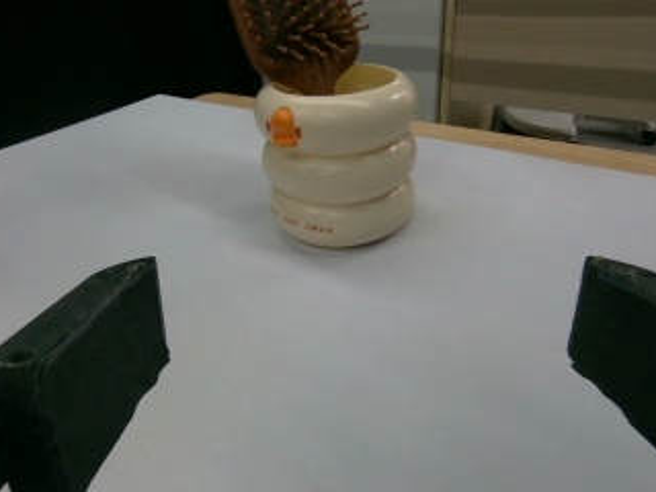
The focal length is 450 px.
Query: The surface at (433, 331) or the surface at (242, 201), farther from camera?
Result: The surface at (242, 201).
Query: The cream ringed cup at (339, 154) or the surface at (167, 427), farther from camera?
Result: The cream ringed cup at (339, 154).
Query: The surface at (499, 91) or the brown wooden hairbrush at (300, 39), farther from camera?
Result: The surface at (499, 91).
